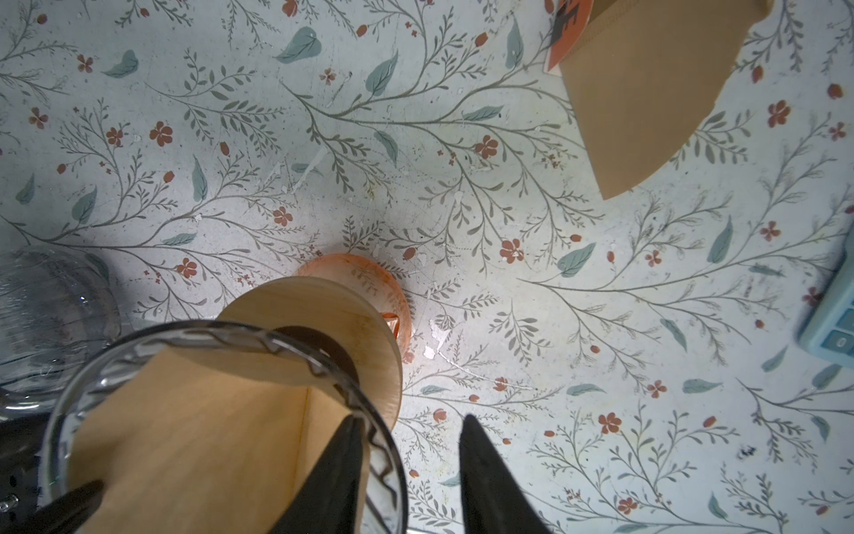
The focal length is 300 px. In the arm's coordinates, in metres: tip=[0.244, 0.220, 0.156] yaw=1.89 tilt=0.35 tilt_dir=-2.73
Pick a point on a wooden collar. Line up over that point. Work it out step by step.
Wooden collar: pixel (324, 314)
Where the gripper would land: (408, 431)
Error right in the image ~ -0.040 m
Error up in the image ~ 0.022 m
Image right, in the arm's axes = (cos(yaw), sin(yaw)) = (cos(1.89), sin(1.89)) = (-0.314, 0.949)
Image up, in the arm's axes = (-sin(yaw), cos(yaw)) = (-0.949, -0.314)
Move = error right * image right + error up * image up = -0.040 * (-0.314, 0.949) + 0.022 * (-0.949, -0.314) = (-0.008, -0.045) m
Target = tip + move = (0.244, 0.220) + (-0.008, -0.045) = (0.236, 0.175) m
Length of the move = sqrt((-0.008)**2 + (-0.045)**2) = 0.046 m
Lined up before moving (within 0.02 m)? 0.046 >= 0.02, so no
